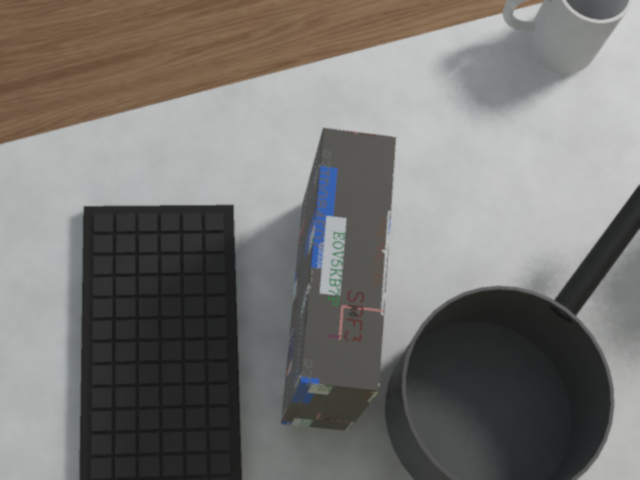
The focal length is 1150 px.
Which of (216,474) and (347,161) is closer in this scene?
(347,161)

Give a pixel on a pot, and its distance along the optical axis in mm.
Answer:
(509, 379), 1000 mm

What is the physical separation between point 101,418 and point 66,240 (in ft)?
0.536

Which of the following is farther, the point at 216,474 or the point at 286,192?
the point at 286,192

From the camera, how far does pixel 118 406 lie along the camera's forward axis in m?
0.941

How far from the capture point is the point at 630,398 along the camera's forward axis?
1.010m

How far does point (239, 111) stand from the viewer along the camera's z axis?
1.059 metres

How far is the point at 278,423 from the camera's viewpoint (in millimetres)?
968

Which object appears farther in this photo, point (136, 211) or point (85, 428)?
point (136, 211)

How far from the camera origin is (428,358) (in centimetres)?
99.8

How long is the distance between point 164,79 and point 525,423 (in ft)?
3.721

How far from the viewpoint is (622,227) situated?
0.942 m

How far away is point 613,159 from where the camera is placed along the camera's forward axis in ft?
3.563

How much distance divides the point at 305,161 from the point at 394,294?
0.147 metres

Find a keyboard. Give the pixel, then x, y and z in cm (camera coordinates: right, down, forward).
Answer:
[159,344], at (-13.4, 8.7, 96.5)

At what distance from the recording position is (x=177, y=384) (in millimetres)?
955

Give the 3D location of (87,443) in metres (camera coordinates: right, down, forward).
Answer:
(-0.188, 0.164, 0.931)

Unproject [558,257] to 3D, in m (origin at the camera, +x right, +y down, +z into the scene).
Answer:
(0.216, 0.016, 1.047)

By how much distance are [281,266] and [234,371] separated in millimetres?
107
